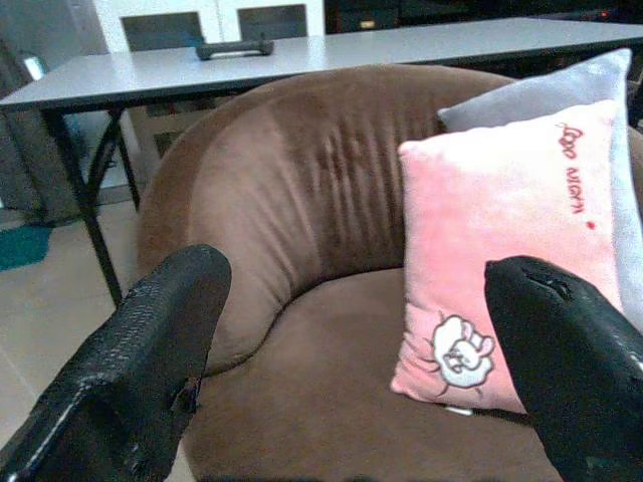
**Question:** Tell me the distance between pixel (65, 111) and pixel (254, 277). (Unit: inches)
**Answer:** My estimate is 20.8 inches.

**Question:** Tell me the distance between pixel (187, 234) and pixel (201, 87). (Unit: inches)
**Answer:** My estimate is 15.8 inches.

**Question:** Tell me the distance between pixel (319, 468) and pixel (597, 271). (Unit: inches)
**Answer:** My estimate is 15.7 inches.

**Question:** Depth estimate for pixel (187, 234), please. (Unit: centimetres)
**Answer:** Roughly 56.3 centimetres.

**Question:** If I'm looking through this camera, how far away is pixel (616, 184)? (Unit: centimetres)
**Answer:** Somewhere near 55.7 centimetres.

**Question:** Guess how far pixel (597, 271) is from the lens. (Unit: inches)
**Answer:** The depth is 18.8 inches.

